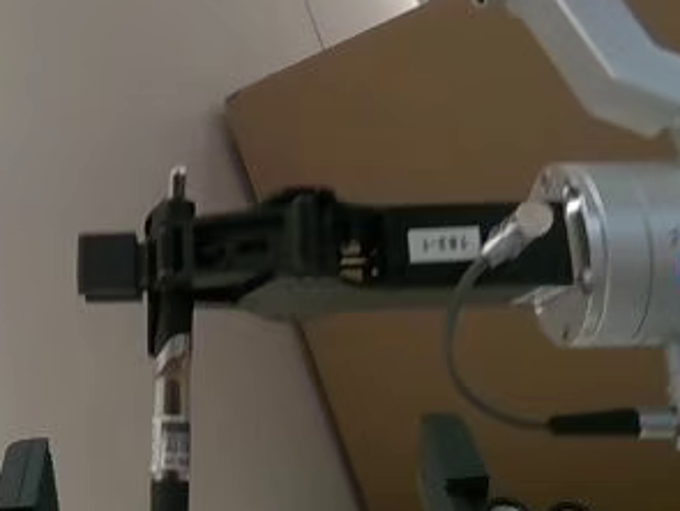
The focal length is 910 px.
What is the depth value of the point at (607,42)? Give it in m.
0.307 metres
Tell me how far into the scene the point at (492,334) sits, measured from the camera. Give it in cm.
101.8 centimetres
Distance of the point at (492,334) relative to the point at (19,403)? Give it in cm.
53.0 centimetres
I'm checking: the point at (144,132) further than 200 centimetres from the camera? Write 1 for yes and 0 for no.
0
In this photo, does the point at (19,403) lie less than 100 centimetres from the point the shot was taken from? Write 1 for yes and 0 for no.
1
